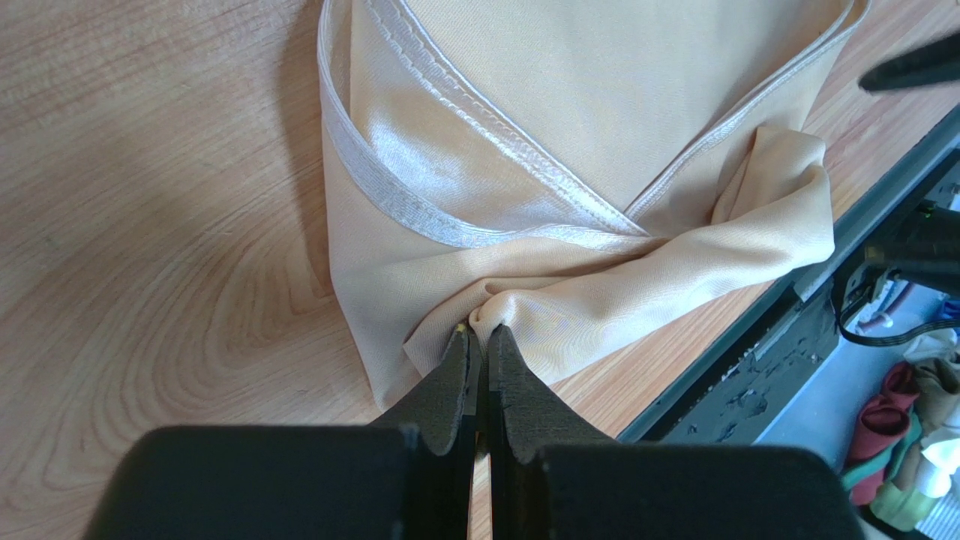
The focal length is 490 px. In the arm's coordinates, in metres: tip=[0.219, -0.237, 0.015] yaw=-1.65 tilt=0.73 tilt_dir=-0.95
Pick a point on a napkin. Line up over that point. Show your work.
Napkin: at (586, 124)
Going straight down, the gripper lands at: (464, 321)
Offset right in the image ≈ 0.045 m
Offset up in the image ≈ 0.059 m
Image right, in the arm's axes = (cos(yaw), sin(yaw)) = (cos(-1.65), sin(-1.65)) = (-0.079, -0.997)
Image up, in the arm's axes = (-sin(yaw), cos(yaw)) = (0.997, -0.079)
Move = offset right · image right + offset up · image up = 0.045 · (-0.079, -0.997) + 0.059 · (0.997, -0.079) = (0.055, -0.050) m
Target = tip + move = (0.219, -0.237) + (0.055, -0.050) = (0.274, -0.287) m
Distance to move = √(0.055² + (-0.050)²) = 0.074 m
Already lined up (within 0.02 m)? 0.074 ≥ 0.02, so no
